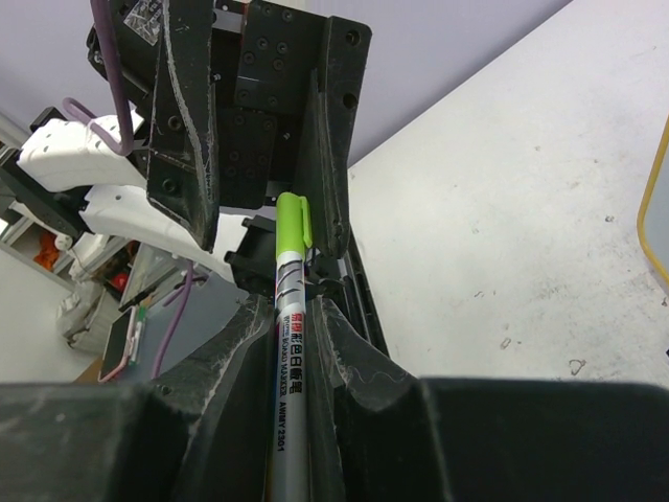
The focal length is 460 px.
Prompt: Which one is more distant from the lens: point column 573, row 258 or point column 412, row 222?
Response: point column 412, row 222

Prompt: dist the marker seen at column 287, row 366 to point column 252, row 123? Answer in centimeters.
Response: 14.6

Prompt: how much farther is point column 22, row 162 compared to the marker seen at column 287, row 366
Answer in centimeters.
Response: 32.3

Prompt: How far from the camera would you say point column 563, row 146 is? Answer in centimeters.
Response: 50.5

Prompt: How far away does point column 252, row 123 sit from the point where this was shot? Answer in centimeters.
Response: 22.5

